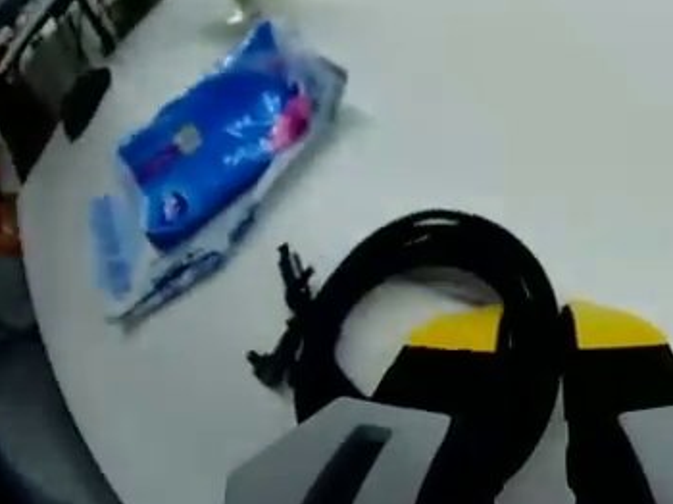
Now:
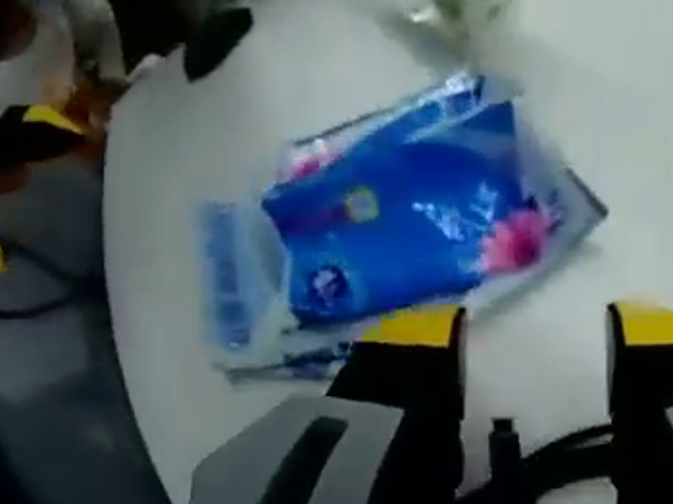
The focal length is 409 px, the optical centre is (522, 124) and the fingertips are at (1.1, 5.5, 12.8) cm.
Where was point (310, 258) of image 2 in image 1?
[159, 193]
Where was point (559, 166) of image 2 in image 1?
[313, 57]
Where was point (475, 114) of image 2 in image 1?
[249, 43]
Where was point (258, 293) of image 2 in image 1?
[134, 245]
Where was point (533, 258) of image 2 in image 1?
[304, 130]
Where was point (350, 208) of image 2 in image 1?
[182, 144]
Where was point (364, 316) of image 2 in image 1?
[202, 224]
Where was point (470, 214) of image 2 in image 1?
[258, 116]
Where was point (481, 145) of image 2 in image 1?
[257, 64]
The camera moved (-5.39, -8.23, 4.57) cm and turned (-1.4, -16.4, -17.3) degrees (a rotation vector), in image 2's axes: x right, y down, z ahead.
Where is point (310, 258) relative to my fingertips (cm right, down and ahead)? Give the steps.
Same point in image 1: (159, 193)
Lens distortion: too large to triangulate
Depth ~ 16.3 cm
Right of the camera ~ -9.8 cm
Down from the camera ~ 6.2 cm
Offset = (right, down, depth) - fingertips = (-9.8, 6.2, 16.3) - (1.1, 5.5, 12.8) = (-10.9, 0.7, 3.5) cm
If I closed now, would that point be between the fingertips? no
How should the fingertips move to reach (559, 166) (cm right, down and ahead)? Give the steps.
Same point in image 1: (313, 57)
Lens distortion: too large to triangulate
Depth ~ 16.9 cm
Right of the camera = (x - centre x) * depth / focal length = (559 - 522) * 16.9 / 409 = 1.5 cm
Down from the camera = (y - centre y) * depth / focal length = (166 - 124) * 16.9 / 409 = 1.7 cm
Offset = (right, down, depth) - fingertips = (1.5, 1.7, 16.9) - (1.1, 5.5, 12.8) = (0.4, -3.8, 4.1) cm
If I closed now, would that point be between the fingertips? no
